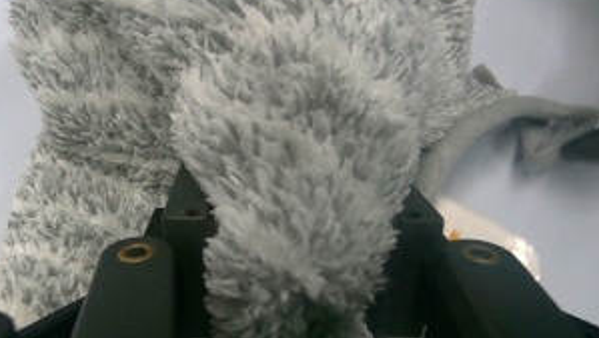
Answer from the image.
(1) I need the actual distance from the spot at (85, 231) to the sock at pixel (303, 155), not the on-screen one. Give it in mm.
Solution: They're about 60 mm apart.
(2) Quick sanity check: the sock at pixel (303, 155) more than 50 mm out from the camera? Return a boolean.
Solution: true
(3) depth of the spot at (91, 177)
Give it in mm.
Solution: 101 mm.
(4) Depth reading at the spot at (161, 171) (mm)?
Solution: Close to 103 mm.
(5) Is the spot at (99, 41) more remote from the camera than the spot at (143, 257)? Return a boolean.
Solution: true
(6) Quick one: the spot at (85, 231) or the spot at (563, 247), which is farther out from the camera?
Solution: I think the spot at (563, 247).
